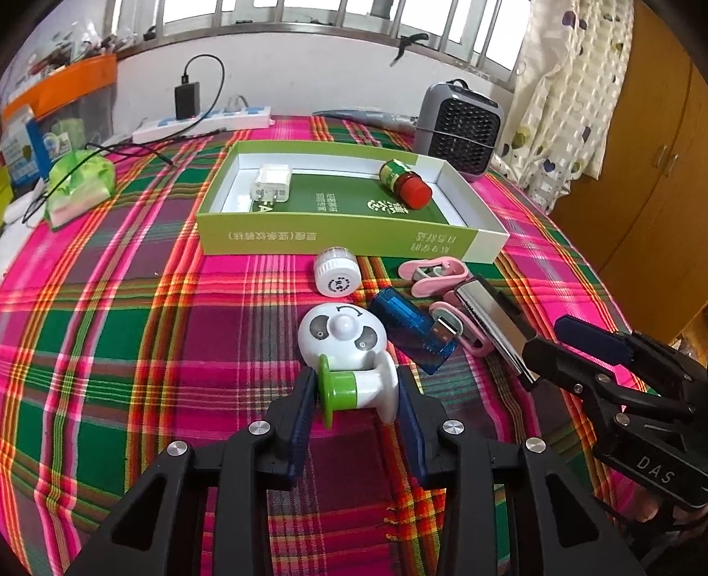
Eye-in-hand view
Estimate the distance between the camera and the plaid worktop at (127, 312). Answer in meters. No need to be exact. Approx. 0.13 m.
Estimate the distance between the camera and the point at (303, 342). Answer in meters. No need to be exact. Approx. 0.14 m.
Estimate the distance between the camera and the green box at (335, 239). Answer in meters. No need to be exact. Approx. 0.19 m.
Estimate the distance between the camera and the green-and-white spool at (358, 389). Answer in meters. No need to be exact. Approx. 0.10 m.
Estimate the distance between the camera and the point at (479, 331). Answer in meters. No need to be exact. Approx. 0.15 m.
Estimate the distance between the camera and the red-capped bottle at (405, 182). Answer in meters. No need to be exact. Approx. 0.25 m.
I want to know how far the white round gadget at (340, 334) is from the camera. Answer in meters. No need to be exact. Approx. 0.13 m.
